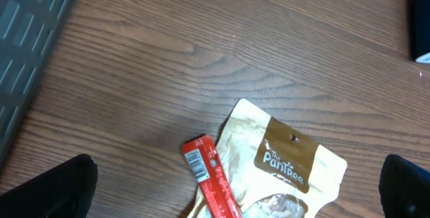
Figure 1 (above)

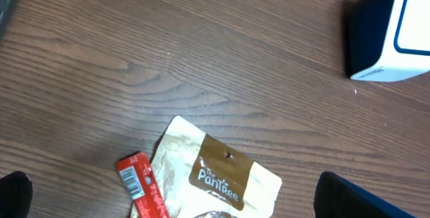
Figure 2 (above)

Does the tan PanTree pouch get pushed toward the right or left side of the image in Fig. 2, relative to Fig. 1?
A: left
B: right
A
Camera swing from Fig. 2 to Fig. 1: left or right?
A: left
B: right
A
